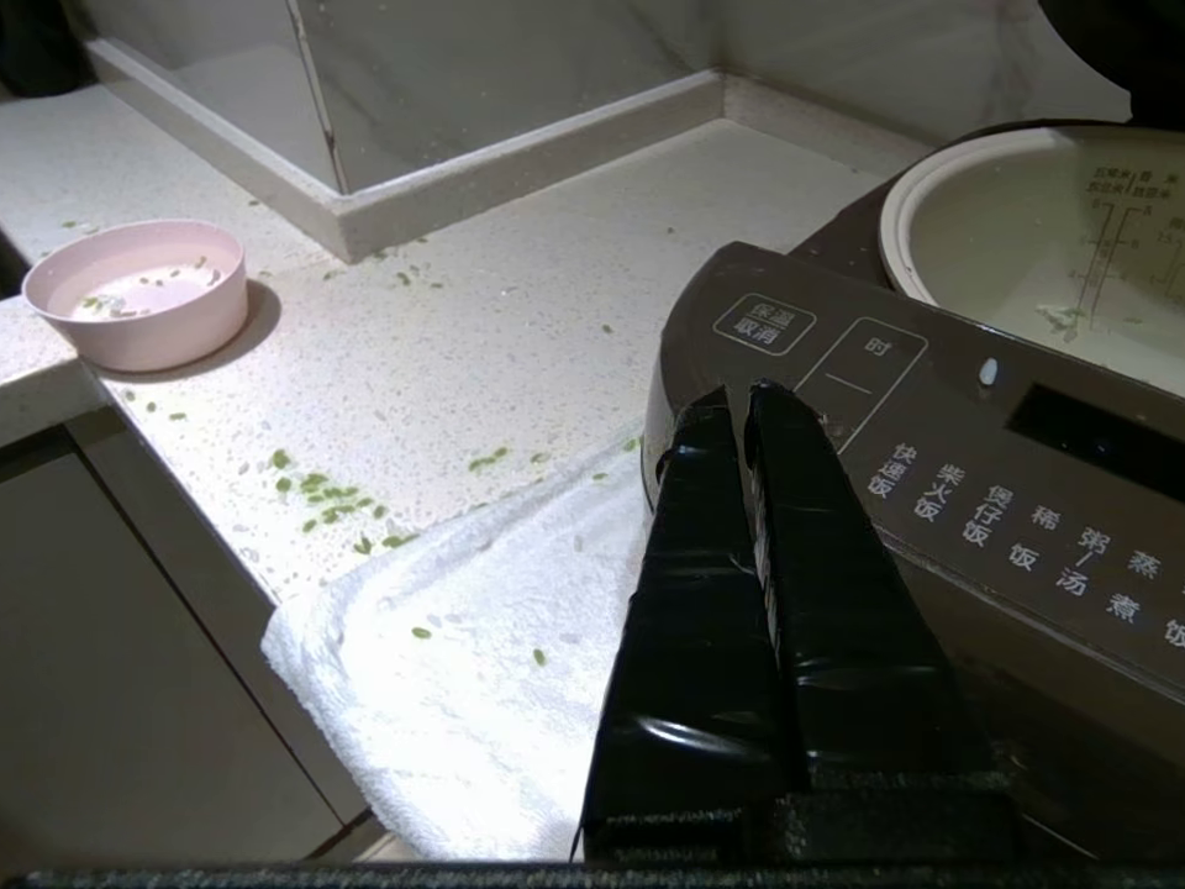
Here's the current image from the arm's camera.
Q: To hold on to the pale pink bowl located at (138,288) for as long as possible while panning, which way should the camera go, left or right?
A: left
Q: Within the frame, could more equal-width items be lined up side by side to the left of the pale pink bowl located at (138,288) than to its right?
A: no
